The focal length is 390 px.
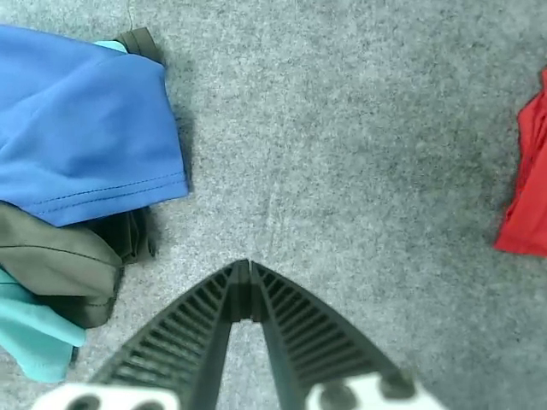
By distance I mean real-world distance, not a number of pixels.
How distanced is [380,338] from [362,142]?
134mm

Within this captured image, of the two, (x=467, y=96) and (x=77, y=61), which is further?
(x=467, y=96)

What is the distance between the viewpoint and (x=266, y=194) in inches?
10.54

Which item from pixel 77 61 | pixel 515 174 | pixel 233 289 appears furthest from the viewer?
pixel 515 174

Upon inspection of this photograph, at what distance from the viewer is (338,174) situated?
26.4 cm

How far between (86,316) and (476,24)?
0.326m

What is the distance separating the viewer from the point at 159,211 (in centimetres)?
27.3

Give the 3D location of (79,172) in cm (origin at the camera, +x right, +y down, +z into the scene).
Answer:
(-11.5, -2.0, 23.1)

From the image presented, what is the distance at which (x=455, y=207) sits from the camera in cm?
25.9

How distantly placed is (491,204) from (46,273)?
0.922 ft

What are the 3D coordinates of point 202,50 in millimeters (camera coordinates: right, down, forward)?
(-49, -108, 270)

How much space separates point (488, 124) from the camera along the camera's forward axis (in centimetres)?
25.6

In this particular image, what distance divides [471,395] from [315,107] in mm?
221

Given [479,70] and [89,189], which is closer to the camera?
[89,189]

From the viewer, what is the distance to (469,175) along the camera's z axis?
257mm

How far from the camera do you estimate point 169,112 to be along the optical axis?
0.797 feet

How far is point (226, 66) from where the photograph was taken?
0.881ft

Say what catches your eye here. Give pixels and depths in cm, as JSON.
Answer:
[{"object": "teal shirt", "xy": [30, 337], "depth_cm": 24.3}, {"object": "blue shirt", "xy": [81, 128], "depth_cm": 22.9}, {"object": "dark olive shirt", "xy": [60, 266], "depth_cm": 22.4}]
